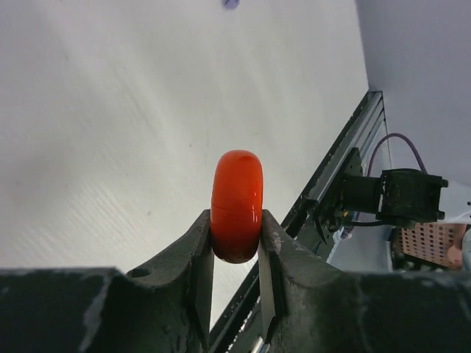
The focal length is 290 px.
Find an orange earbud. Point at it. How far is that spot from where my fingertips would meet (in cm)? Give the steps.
Where the fingertips would meet: pixel (235, 213), depth: about 14.9 cm
Orange earbud: pixel (238, 187), depth: about 10.9 cm
Forward = object depth - fingertip depth = 10.9 - 14.9 = -4.0 cm
Right of the fingertips: about 0.2 cm
Down from the fingertips: about -1.5 cm
Straight-line distance = sqrt(forward^2 + right^2 + down^2) = sqrt((-4.0)^2 + 0.2^2 + (-1.5)^2) = 4.3 cm
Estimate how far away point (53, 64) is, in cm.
17.3
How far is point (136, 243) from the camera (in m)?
0.226
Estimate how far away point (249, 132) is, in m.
0.320
